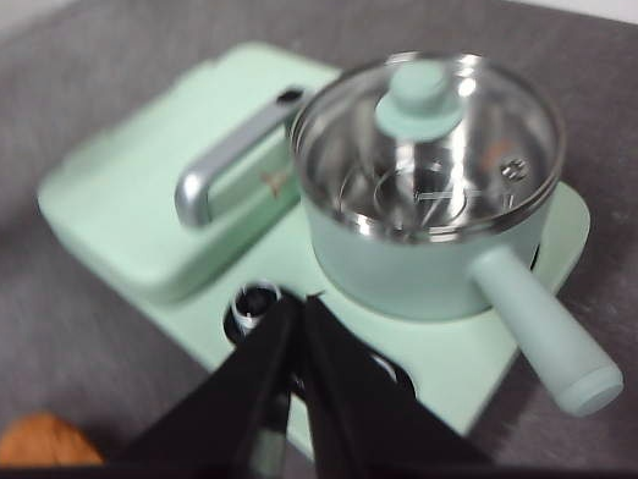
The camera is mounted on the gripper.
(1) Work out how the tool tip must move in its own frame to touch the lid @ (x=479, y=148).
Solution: 4.7 inches right, 1.4 inches down, 9.3 inches forward.
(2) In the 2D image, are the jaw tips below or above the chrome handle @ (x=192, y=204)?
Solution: Below.
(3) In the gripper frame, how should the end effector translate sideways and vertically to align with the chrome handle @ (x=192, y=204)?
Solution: 2.7 inches left, 2.9 inches down.
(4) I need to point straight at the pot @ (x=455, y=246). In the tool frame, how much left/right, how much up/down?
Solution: 3.2 inches right, 2.4 inches down.
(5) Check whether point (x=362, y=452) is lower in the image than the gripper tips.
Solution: Yes.
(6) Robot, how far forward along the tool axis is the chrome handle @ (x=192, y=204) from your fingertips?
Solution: 9.2 inches.
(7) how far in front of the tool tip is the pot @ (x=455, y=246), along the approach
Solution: 5.9 inches.
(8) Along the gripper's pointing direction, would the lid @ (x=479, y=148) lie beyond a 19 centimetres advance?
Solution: Yes.
